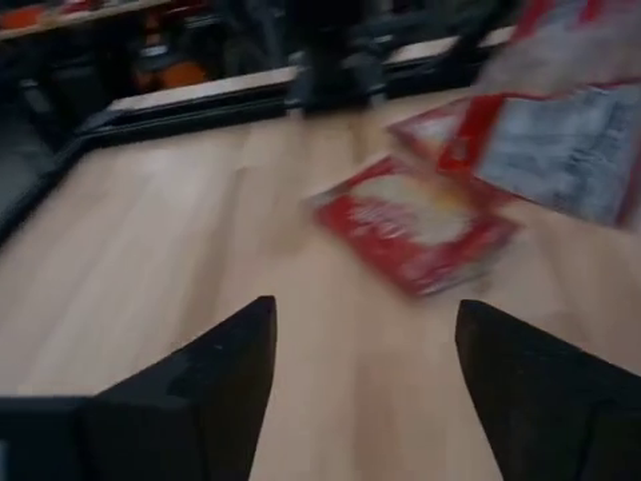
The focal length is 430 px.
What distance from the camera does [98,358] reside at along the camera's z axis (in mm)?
323

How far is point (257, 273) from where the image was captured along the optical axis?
0.357m

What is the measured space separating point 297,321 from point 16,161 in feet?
10.778

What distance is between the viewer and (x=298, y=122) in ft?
1.801

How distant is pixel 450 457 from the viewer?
0.220 m

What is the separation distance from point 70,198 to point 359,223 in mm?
371

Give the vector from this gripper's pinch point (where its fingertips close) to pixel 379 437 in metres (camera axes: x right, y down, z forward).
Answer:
(0.019, 0.089, 0.127)

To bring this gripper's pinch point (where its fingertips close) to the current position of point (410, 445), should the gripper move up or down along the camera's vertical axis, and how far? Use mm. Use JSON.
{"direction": "down", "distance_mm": 90}

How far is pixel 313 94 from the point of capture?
1.801 ft

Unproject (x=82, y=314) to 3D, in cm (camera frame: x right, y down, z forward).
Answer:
(-19.9, 6.2, 36.4)

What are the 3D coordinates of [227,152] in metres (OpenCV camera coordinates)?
(-0.112, -0.106, 0.529)

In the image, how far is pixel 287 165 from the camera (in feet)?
1.565

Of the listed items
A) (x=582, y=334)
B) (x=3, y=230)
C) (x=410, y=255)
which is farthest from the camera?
(x=3, y=230)

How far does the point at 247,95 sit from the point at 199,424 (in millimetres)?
589

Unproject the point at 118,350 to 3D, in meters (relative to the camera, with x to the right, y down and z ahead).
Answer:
(-0.151, 0.082, 0.325)

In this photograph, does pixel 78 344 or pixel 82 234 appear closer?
pixel 78 344

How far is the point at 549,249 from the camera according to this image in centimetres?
30.9

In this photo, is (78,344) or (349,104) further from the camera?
(349,104)

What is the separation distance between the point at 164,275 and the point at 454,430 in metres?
0.265

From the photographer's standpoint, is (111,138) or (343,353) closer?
(343,353)

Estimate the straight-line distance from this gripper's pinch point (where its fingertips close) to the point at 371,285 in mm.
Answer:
213

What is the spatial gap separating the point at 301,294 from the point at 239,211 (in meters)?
0.138

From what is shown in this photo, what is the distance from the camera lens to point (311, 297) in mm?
325

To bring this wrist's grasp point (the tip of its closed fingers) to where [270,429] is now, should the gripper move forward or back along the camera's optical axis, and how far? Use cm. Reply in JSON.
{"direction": "forward", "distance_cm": 14.4}

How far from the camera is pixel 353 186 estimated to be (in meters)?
0.402

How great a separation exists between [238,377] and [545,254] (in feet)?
0.960

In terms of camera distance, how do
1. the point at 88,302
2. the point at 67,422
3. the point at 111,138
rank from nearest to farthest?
the point at 67,422
the point at 88,302
the point at 111,138
